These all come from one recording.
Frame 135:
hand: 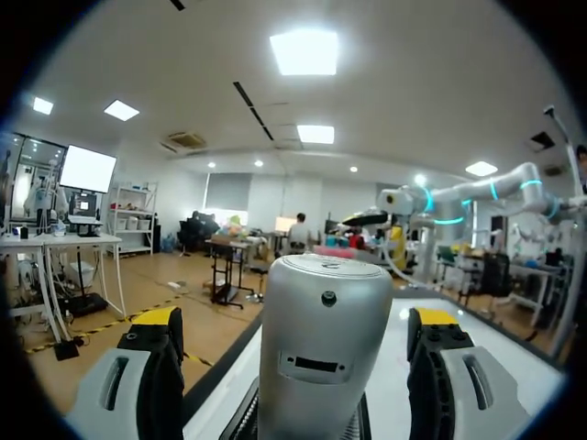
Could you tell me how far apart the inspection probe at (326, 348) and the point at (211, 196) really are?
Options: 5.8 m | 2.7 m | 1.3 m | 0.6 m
5.8 m
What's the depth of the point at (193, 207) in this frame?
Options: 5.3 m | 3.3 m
5.3 m
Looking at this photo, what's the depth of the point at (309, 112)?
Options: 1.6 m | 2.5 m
2.5 m
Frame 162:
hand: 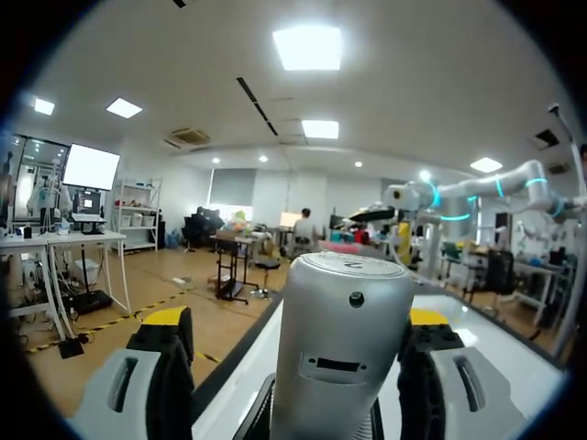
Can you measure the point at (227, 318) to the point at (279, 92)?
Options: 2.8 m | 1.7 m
2.8 m
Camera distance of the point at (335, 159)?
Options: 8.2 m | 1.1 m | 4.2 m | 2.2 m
4.2 m
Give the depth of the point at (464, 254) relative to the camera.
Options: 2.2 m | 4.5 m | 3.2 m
3.2 m
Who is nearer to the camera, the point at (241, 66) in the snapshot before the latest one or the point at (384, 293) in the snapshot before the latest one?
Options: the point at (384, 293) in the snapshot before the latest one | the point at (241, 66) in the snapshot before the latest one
the point at (384, 293) in the snapshot before the latest one
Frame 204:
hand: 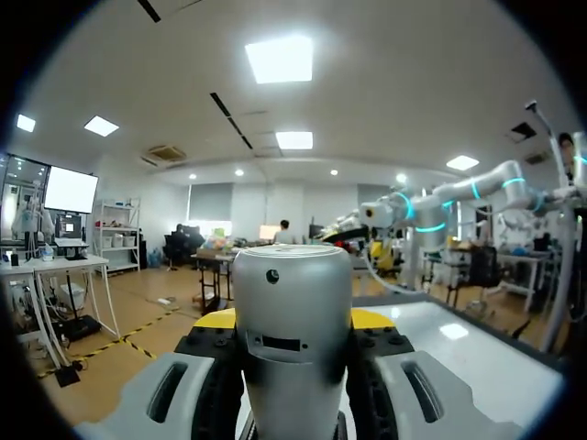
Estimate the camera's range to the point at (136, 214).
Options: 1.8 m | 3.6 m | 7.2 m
3.6 m
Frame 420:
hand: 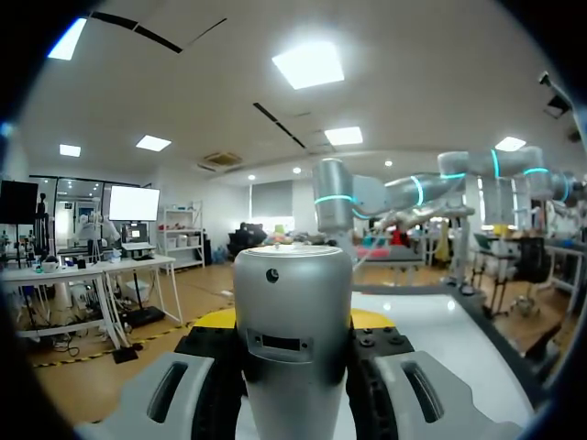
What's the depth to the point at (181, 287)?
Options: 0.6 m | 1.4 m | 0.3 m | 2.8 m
2.8 m
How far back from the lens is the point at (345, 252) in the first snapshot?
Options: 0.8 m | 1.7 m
1.7 m
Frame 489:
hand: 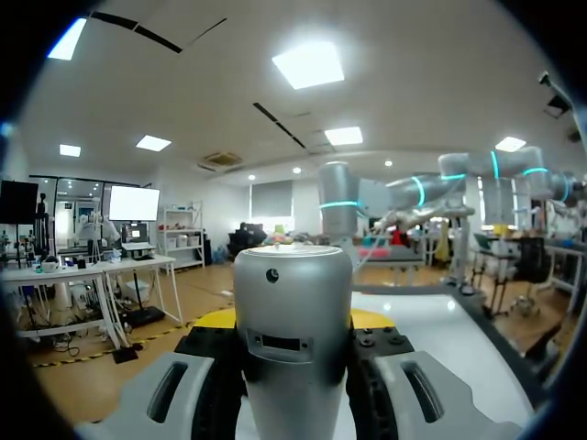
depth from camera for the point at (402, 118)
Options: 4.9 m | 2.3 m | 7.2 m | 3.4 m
2.3 m
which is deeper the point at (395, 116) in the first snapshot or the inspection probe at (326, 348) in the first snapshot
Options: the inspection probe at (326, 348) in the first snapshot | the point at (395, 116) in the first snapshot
the point at (395, 116) in the first snapshot
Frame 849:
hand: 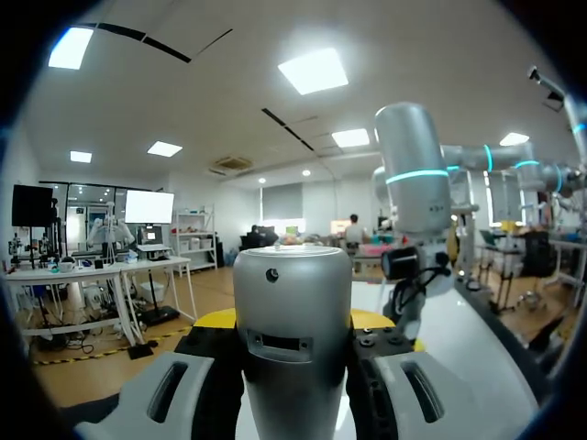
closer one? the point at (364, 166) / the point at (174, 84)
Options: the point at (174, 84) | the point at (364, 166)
the point at (174, 84)
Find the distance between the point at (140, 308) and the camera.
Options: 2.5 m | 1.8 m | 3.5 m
1.8 m
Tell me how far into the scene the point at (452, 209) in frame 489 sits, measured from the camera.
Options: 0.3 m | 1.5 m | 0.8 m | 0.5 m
1.5 m
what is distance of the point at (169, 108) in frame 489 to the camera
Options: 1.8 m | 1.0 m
1.8 m
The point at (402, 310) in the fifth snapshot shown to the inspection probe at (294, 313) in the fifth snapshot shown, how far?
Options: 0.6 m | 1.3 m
0.6 m
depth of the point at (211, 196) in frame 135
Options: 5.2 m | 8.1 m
5.2 m
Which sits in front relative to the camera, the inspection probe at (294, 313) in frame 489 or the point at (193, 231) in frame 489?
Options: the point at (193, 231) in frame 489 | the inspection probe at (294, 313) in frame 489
the inspection probe at (294, 313) in frame 489
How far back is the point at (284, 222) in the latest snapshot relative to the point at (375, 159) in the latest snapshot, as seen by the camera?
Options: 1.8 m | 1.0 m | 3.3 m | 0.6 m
1.8 m
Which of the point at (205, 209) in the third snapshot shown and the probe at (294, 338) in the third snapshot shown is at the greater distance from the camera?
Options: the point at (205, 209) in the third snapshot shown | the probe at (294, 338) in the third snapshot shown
the point at (205, 209) in the third snapshot shown
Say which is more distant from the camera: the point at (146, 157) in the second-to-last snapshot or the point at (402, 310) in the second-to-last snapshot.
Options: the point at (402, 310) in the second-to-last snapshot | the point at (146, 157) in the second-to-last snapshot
the point at (146, 157) in the second-to-last snapshot
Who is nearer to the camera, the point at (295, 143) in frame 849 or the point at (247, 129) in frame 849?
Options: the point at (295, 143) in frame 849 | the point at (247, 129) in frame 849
the point at (247, 129) in frame 849
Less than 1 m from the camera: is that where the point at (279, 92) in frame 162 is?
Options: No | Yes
No
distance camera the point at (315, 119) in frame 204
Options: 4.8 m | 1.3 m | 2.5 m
2.5 m
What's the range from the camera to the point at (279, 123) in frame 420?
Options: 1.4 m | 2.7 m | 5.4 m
2.7 m
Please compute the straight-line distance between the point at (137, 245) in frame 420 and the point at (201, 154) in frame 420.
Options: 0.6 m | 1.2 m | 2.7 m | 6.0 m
2.7 m
